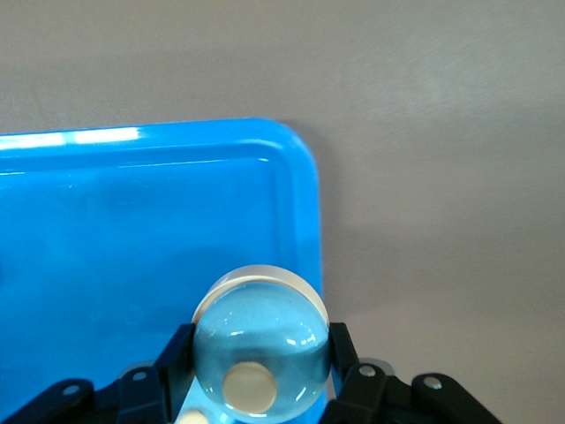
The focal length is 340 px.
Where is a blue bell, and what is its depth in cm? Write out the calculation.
Location: (256, 328)
Edge pixels: (192, 344), (329, 344)
Span in the image = 329 - 192 = 137 px
Real span ≈ 5.5 cm
Distance from the camera = focal length · real span / span in the image = 340 · 5.5 / 137 = 13.6 cm
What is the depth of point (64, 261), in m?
0.243
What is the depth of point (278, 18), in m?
0.209
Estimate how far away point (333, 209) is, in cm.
23.5
